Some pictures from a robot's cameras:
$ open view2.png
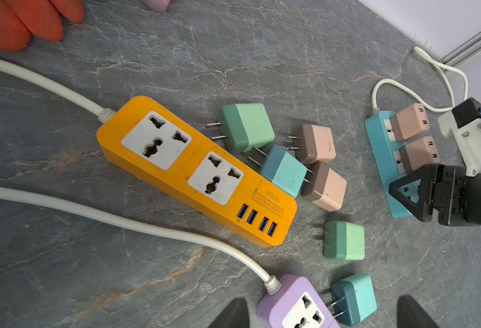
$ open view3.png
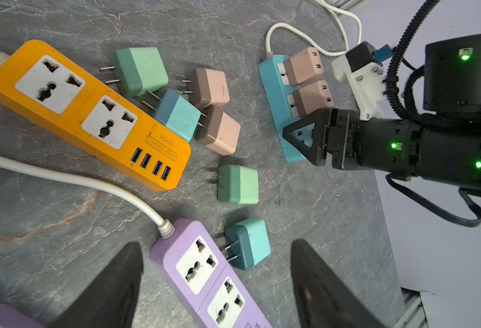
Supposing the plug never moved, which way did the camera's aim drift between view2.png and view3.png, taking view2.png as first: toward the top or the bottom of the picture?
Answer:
the bottom
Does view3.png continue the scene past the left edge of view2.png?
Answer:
no
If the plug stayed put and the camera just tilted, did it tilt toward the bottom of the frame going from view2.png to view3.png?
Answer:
yes
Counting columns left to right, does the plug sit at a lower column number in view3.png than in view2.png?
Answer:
yes
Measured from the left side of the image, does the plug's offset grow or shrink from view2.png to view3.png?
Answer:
shrink
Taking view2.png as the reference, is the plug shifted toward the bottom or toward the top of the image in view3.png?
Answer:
toward the top
